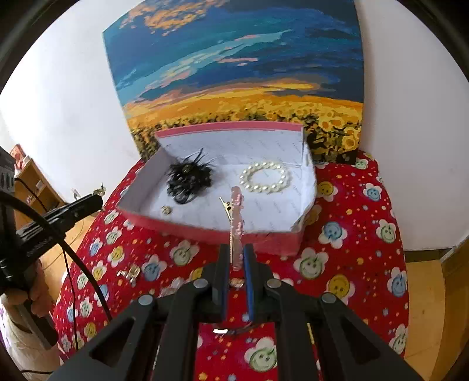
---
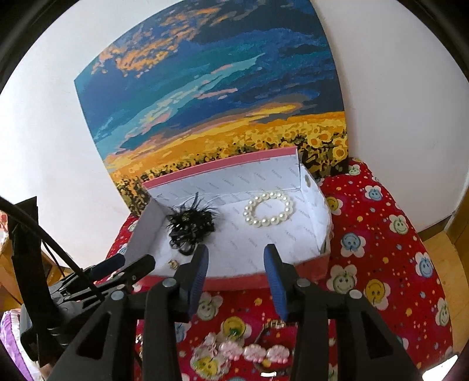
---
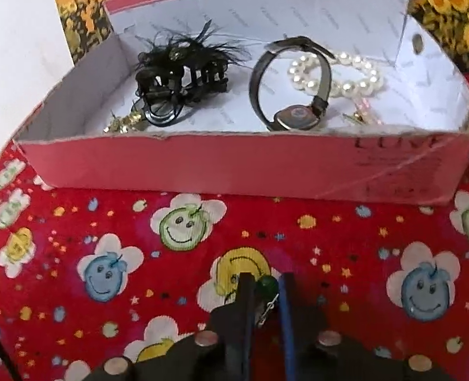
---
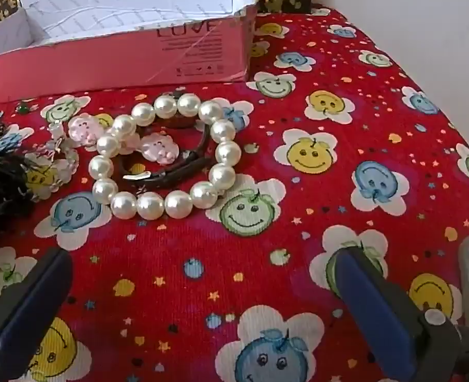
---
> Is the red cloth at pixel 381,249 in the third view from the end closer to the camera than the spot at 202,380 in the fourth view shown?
nope
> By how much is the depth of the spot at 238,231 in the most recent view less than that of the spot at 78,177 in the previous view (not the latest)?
3.3 cm
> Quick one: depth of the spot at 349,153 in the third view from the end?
about 31.5 cm
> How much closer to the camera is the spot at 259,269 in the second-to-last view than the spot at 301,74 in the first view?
7.2 cm
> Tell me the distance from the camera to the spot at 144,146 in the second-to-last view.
about 14.0 cm
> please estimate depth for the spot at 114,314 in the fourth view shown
about 11.3 cm
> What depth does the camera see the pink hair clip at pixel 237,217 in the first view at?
about 12.8 cm
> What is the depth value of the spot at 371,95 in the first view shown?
about 20.6 cm
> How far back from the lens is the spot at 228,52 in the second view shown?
about 19.8 cm
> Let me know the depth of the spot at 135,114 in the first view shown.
about 32.7 cm
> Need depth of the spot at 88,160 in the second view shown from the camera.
about 37.3 cm
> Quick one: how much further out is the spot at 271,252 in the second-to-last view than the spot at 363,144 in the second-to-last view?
about 2.5 cm
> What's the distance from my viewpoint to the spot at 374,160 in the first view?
about 28.6 cm
